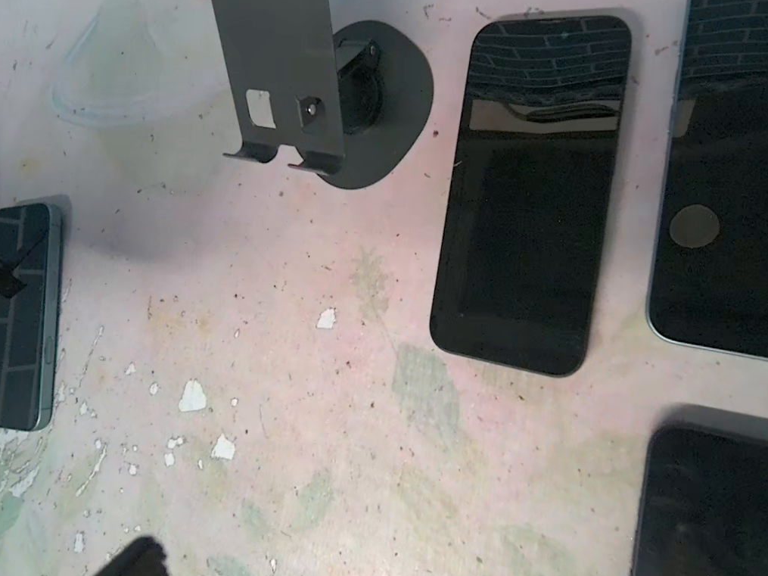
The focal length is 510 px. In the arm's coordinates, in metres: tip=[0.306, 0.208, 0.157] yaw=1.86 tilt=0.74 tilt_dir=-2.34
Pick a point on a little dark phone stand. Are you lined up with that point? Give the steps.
Little dark phone stand: at (333, 95)
Spot straight below the gripper: (538, 441)
Gap right in the picture ≈ -0.066 m
Gap up in the picture ≈ 0.135 m
Picture right, in the arm's axes = (cos(yaw), sin(yaw)) = (cos(1.86), sin(1.86)) = (-0.285, 0.958)
Picture up, in the arm's axes = (-sin(yaw), cos(yaw)) = (-0.958, -0.285)
Move = gap right × picture right + gap up × picture up = -0.066 × (-0.285, 0.958) + 0.135 × (-0.958, -0.285) = (-0.111, -0.102) m
Target = tip + move = (0.306, 0.208) + (-0.111, -0.102) = (0.195, 0.106) m
Length of the move = √((-0.111)² + (-0.102)²) = 0.151 m
Lined up (within 0.02 m)? 0.151 ≥ 0.02, so no
